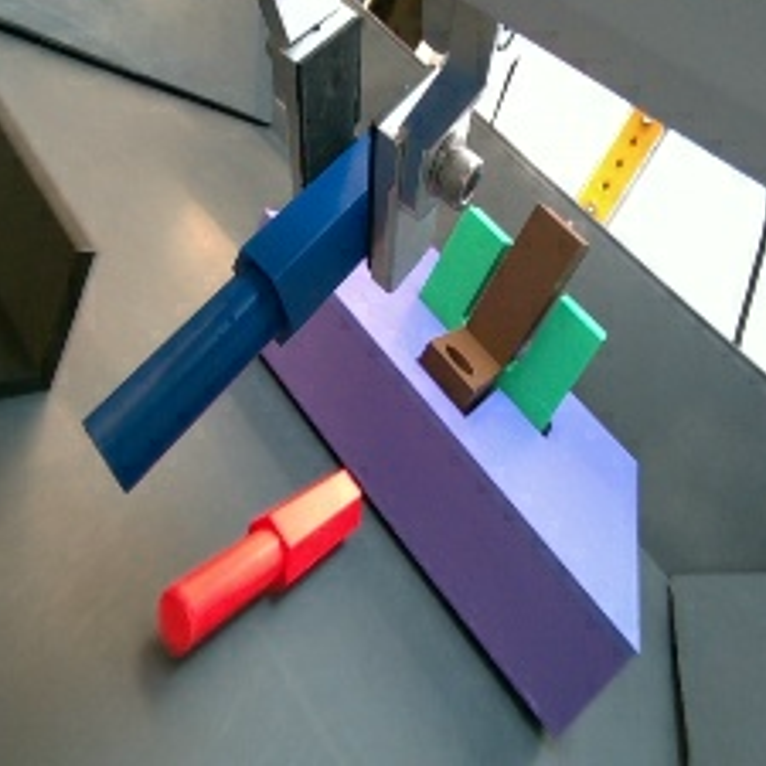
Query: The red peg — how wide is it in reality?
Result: 23 mm
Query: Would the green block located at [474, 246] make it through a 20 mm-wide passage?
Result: No
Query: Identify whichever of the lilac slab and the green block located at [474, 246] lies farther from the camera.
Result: The green block
